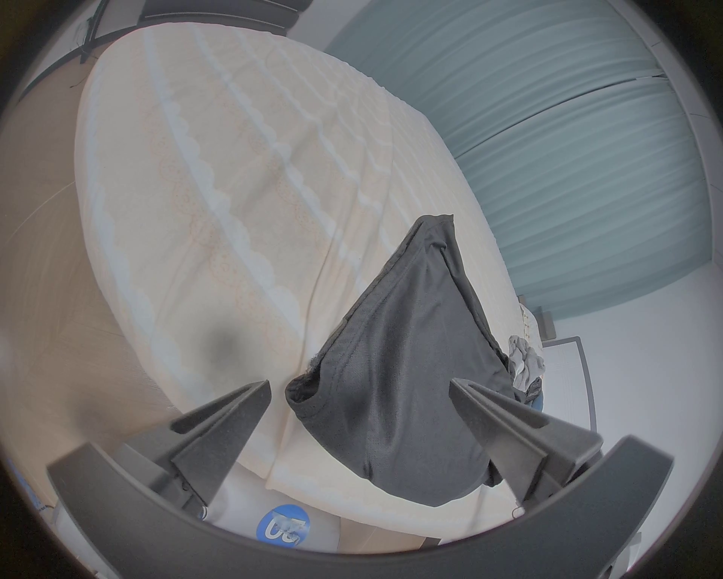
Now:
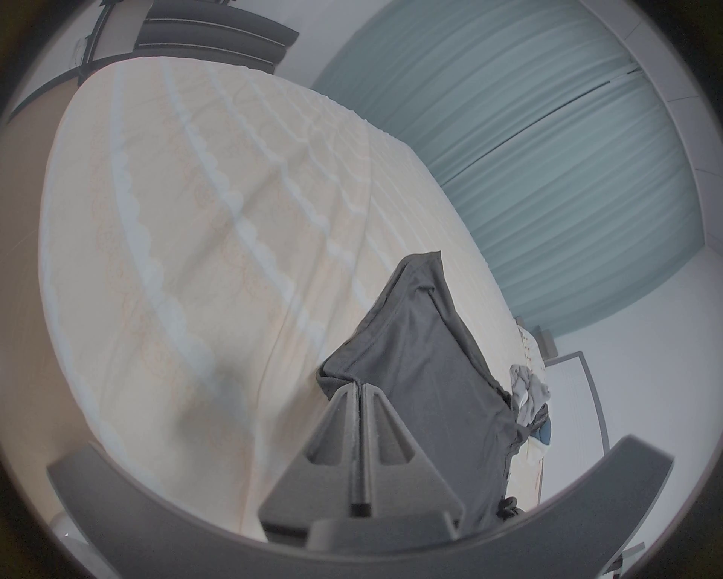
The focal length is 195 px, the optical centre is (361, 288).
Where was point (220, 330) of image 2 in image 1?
[279, 250]
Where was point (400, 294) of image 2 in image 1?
[419, 244]
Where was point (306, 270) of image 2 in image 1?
[344, 212]
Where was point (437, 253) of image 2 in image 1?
[450, 217]
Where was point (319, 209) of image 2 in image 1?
[350, 165]
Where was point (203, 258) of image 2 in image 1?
[262, 192]
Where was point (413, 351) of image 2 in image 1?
[427, 294]
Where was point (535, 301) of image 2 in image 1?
[538, 282]
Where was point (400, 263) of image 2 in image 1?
[417, 220]
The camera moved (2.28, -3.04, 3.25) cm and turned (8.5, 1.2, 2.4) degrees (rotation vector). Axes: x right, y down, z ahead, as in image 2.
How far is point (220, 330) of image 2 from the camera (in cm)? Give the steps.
Match in image 1: (279, 250)
Lens distortion: too large to triangulate
Depth by eye ≈ 10.1 cm
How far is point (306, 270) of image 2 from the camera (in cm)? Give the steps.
Match in image 1: (344, 212)
Lens distortion: small
Without the rotation = (344, 212) rotated by (-8.5, -1.2, -2.4) degrees = (338, 244)
Disparity in x = 338 − 306 = 32 px
Pixels from centre = 338 − 361 = -23 px
Depth = (focal length × move right − pixels from centre × move ahead) ÷ disparity = (195 × 2.28 − (-23) × 3.25) ÷ 32 = (444.6 − (-74.75)) ÷ 32 = 519.35 ÷ 32 = 16.2 cm
